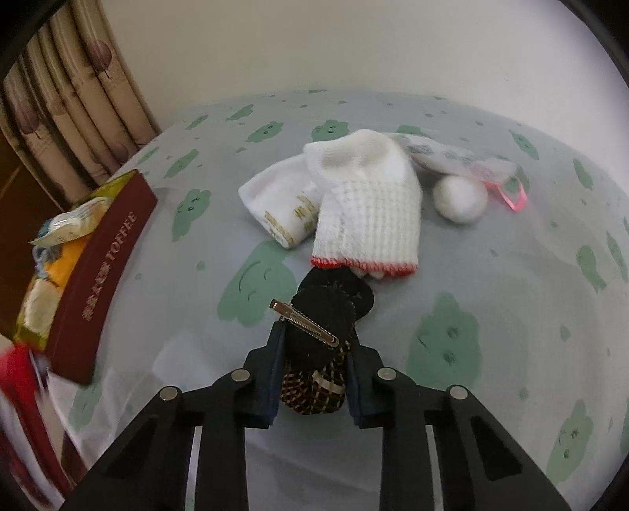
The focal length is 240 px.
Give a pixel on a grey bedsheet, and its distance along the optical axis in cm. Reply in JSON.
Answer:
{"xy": [471, 314], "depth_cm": 11.7}

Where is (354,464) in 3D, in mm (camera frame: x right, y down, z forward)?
(19, 94, 88)

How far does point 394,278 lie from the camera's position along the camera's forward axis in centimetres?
13.9

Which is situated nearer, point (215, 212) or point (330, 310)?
point (330, 310)

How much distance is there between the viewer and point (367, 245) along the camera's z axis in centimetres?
11.9

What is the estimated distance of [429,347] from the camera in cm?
11.3

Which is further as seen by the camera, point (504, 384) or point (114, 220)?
point (114, 220)

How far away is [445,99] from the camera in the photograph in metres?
0.278

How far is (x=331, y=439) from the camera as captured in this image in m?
0.097

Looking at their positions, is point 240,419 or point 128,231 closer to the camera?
point 240,419

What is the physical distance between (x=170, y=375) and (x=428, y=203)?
22.0 centimetres

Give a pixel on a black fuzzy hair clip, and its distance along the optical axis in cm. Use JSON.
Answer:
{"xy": [318, 314], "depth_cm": 10.8}

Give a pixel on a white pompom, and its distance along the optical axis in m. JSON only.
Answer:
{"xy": [460, 198], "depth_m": 0.136}

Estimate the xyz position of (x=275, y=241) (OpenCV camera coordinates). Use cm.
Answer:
(-2.8, -1.9, 17.1)

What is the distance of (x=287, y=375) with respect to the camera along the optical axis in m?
0.101

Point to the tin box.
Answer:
(102,275)

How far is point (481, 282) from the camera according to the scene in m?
0.126

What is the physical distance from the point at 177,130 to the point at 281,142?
331mm

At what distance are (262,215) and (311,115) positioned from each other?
0.224m

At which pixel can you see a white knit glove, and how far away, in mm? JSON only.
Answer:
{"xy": [369, 212], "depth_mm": 120}

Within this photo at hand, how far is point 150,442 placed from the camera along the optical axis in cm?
4.6

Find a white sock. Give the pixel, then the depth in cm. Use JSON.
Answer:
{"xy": [274, 204], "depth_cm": 15.5}

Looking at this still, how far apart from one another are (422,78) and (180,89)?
55.1 cm
